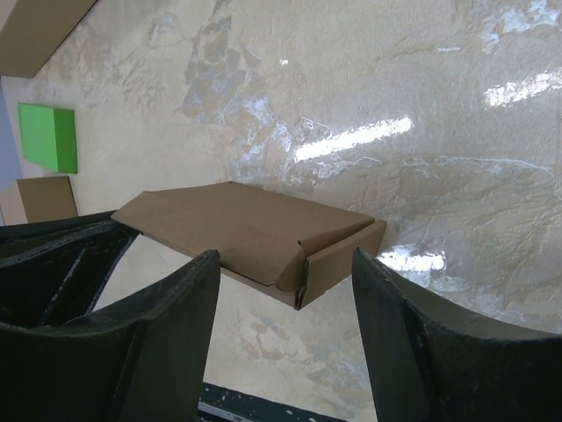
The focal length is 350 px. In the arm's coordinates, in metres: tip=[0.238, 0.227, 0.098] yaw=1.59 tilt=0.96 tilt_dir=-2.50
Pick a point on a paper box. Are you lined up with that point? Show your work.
Paper box: at (47, 127)
Spot straight below the gripper: (284, 257)
Error right in the picture ~ -0.435 m
Error up in the picture ~ 0.088 m
Picture right, in the arm's axes = (cos(yaw), sin(yaw)) = (cos(1.59), sin(1.59)) = (-0.019, 1.000)
Picture up, in the arm's axes = (-sin(yaw), cos(yaw)) = (-1.000, -0.019)
Move = error right * picture right + error up * picture up = -0.435 * (-0.019, 1.000) + 0.088 * (-1.000, -0.019) = (-0.080, -0.437) m
Target = tip + move = (0.238, 0.227) + (-0.080, -0.437) = (0.158, -0.210) m
Length of the move = sqrt((-0.080)**2 + (-0.437)**2) = 0.444 m
Lined up (within 0.02 m)? 0.444 >= 0.02, so no
